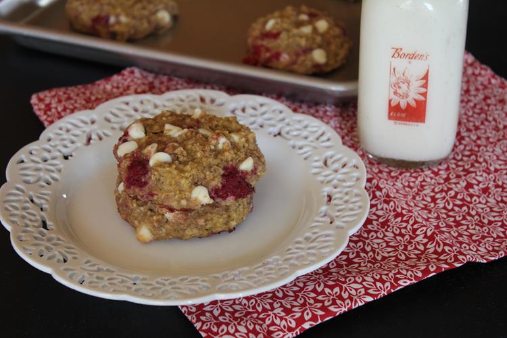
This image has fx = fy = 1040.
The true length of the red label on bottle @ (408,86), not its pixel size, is 4.2 cm.
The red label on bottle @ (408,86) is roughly 2.3 cm across.
